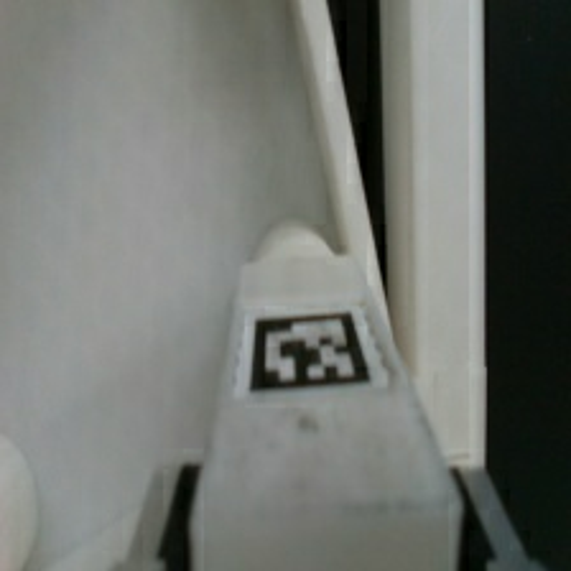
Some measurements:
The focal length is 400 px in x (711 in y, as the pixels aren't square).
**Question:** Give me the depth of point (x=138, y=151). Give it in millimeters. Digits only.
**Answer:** 132

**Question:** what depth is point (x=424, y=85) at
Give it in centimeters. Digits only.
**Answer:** 11

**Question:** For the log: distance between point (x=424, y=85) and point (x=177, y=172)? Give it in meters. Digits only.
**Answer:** 0.08

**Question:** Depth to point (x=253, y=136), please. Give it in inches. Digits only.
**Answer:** 5

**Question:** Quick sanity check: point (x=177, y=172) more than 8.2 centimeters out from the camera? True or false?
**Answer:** True.

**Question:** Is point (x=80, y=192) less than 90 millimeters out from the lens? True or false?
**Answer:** False.

